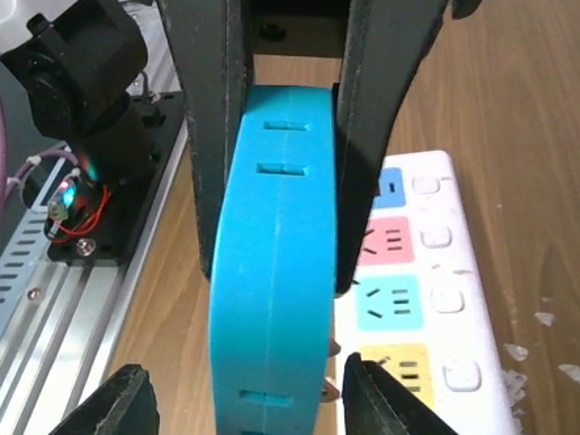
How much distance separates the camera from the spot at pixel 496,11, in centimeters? 49.2 cm
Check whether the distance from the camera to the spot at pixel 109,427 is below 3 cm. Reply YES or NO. NO
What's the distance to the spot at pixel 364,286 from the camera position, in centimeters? 29.0 cm
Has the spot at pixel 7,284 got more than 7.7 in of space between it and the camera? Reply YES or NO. YES
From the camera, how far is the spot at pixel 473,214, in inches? 13.7 in
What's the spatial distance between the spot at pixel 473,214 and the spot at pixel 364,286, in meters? 0.105 m
